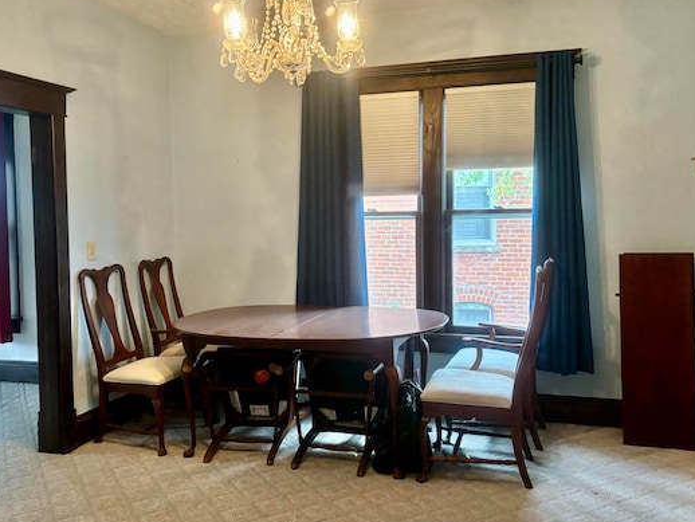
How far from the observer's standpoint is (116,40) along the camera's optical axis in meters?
3.96

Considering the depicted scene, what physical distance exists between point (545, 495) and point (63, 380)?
2.80 meters

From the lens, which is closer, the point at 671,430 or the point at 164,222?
the point at 671,430

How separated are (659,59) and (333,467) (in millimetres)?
3151

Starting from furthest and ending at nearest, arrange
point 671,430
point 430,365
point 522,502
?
point 430,365 > point 671,430 > point 522,502

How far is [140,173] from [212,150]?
58 cm

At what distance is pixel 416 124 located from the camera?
4024mm

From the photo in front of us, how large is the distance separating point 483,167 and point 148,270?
8.34 feet

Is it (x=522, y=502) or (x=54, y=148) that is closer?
(x=522, y=502)

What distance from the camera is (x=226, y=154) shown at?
176 inches

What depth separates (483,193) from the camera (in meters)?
3.96

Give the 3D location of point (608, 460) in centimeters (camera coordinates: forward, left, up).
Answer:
(323, -146, -112)

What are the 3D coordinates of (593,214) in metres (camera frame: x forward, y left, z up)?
(3.69, -1.60, 0.31)

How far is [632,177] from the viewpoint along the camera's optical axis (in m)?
3.60

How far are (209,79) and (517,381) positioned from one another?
3199 millimetres

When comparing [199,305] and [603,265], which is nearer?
[603,265]

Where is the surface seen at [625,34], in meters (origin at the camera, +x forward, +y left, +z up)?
(3.55, -1.76, 1.43)

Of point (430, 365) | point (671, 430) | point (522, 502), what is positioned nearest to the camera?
point (522, 502)

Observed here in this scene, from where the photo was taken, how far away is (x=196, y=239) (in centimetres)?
459

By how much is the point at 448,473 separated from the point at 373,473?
1.33 feet

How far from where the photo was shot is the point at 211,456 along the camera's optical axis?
133 inches

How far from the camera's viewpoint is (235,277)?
178 inches

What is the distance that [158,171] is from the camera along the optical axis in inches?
175
